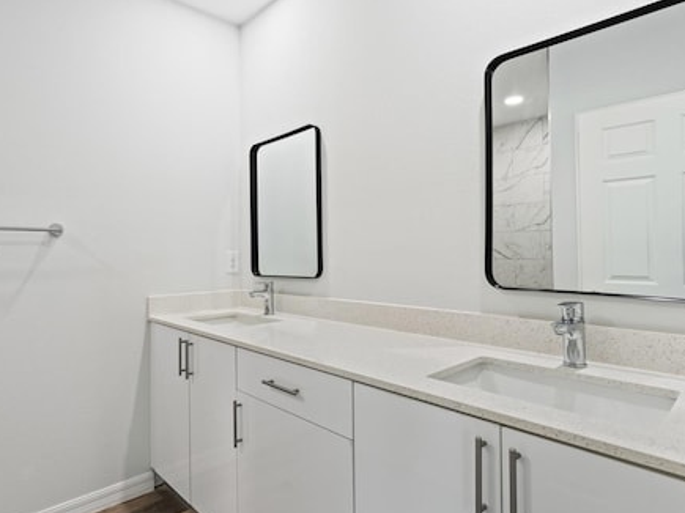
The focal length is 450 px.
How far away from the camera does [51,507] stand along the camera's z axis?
1.80m

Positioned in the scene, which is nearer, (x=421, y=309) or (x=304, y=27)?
(x=421, y=309)

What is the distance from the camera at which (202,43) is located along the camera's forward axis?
238 centimetres

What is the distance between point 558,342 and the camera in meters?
1.37

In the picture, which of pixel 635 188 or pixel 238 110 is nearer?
pixel 635 188

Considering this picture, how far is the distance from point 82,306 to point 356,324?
1229 millimetres

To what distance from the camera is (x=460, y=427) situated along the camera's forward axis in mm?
970

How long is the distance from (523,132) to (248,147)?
1551 millimetres

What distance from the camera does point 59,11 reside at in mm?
1854

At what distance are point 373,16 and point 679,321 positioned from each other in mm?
1487

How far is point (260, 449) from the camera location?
145 cm

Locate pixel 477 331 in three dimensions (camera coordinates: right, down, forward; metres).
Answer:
(0.43, 0.24, 1.53)

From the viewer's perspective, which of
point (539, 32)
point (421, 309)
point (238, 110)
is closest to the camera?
point (539, 32)

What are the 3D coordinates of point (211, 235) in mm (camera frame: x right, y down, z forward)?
(-728, -117, 2400)

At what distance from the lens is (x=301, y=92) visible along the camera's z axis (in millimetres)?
2178

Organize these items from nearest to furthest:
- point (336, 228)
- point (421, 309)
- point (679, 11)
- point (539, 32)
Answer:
1. point (679, 11)
2. point (539, 32)
3. point (421, 309)
4. point (336, 228)

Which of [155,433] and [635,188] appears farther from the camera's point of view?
[155,433]

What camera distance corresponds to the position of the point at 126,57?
2.07 m

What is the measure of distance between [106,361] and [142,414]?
1.10ft

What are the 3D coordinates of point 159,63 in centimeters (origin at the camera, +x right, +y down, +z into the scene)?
(-94, -99, 219)

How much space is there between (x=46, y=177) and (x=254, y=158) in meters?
1.04

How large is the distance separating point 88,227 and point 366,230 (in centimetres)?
125

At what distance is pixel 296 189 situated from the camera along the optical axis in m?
2.20
